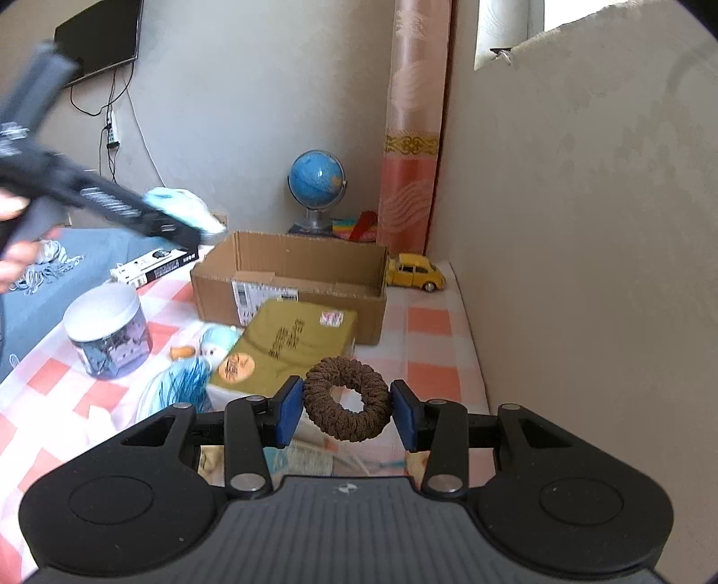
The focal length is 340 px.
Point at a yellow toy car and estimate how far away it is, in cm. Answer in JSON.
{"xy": [412, 270], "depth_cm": 48.4}
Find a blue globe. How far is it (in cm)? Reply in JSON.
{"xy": [317, 181], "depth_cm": 107.8}
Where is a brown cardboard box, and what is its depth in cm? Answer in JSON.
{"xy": [340, 274], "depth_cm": 47.3}
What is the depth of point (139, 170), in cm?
129.6
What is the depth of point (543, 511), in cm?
4.3
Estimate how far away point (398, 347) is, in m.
0.377
